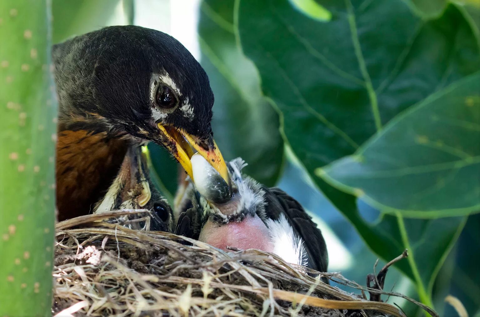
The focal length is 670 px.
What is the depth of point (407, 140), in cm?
18.7
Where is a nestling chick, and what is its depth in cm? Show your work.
Location: (248, 217)
Edge pixels: (182, 191), (326, 250)
Size in pixels = √((326 - 182)² + (250 - 191)²) = 156 px
Actual size ≈ 4.8 cm
Distance = focal length · actual size / size in pixels = 670 · 4.8 / 156 = 20.6 cm
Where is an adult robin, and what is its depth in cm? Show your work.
Location: (125, 114)
Edge pixels: (78, 215), (164, 34)
Size in pixels = √((164 - 78)² + (215 - 34)²) = 200 px
Actual size ≈ 6.2 cm
Distance = focal length · actual size / size in pixels = 670 · 6.2 / 200 = 20.8 cm
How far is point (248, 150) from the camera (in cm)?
25.0
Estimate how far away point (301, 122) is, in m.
0.227
